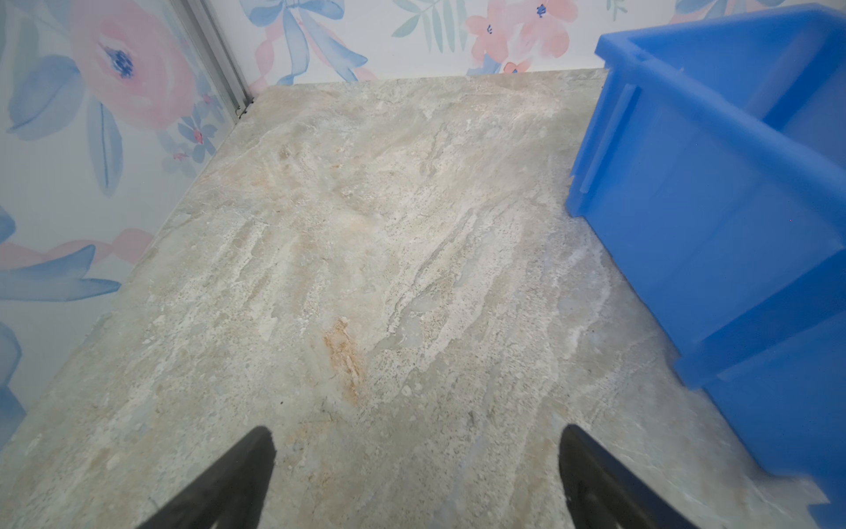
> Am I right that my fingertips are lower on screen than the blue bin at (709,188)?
Yes.
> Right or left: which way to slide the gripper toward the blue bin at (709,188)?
Right.
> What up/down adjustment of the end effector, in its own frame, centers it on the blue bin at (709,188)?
2.2 in up.
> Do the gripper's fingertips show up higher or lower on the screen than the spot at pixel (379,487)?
Higher.
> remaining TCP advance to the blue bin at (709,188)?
Around 3.2 in.
